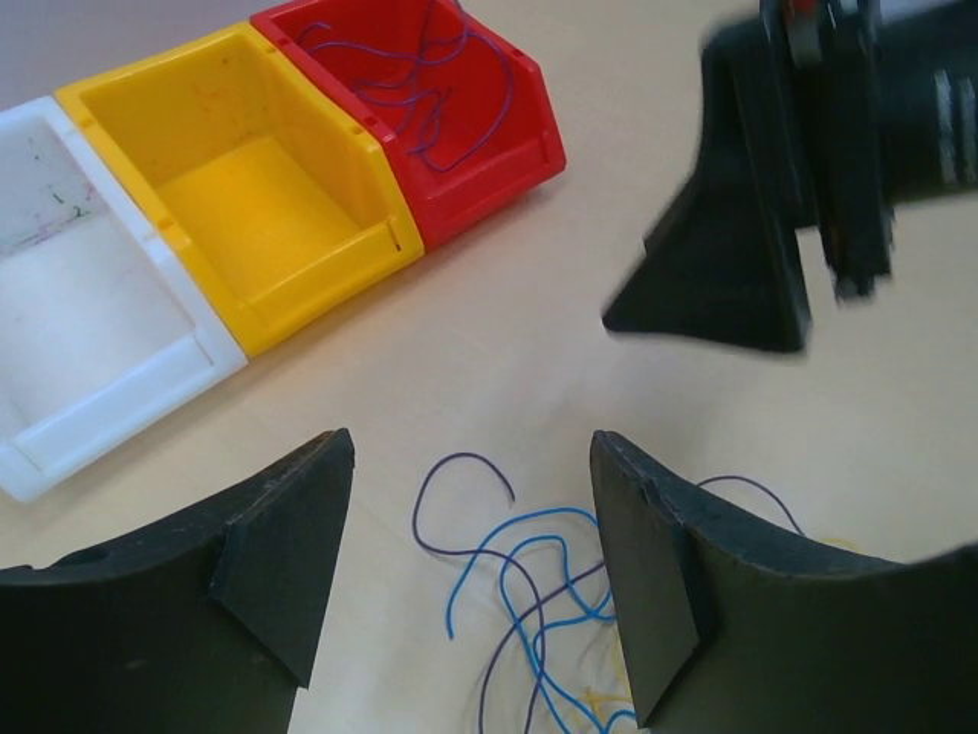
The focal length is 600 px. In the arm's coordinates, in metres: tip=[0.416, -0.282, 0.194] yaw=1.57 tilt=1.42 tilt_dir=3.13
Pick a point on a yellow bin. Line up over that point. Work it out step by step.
Yellow bin: pixel (269, 191)
Spot straight below the gripper: (464, 583)
Offset right in the image ≈ -0.138 m
Offset up in the image ≈ 0.251 m
Image right, in the arm's axes = (cos(yaw), sin(yaw)) = (cos(1.57), sin(1.57)) = (0.001, 1.000)
Image up, in the arm's axes = (-sin(yaw), cos(yaw)) = (-1.000, 0.001)
Move = offset right · image right + offset up · image up = -0.138 · (0.001, 1.000) + 0.251 · (-1.000, 0.001) = (-0.251, -0.138) m
New position = tip + move = (0.416, -0.282) + (-0.251, -0.138) = (0.165, -0.420) m
Distance to move = √((-0.251)² + (-0.138)²) = 0.286 m
Already lined up (within 0.02 m)? 0.286 ≥ 0.02, so no
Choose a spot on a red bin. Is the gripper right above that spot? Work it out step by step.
Red bin: pixel (453, 100)
Spot straight below the gripper: (464, 583)
Offset right in the image ≈ -0.015 m
Offset up in the image ≈ 0.331 m
Image right, in the arm's axes = (cos(yaw), sin(yaw)) = (cos(1.57), sin(1.57)) = (0.001, 1.000)
Image up, in the arm's axes = (-sin(yaw), cos(yaw)) = (-1.000, 0.001)
Move = offset right · image right + offset up · image up = -0.015 · (0.001, 1.000) + 0.331 · (-1.000, 0.001) = (-0.331, -0.015) m
New position = tip + move = (0.416, -0.282) + (-0.331, -0.015) = (0.085, -0.297) m
Distance to move = √((-0.331)² + (-0.015)²) = 0.331 m
Lined up (within 0.02 m)? 0.331 ≥ 0.02, so no
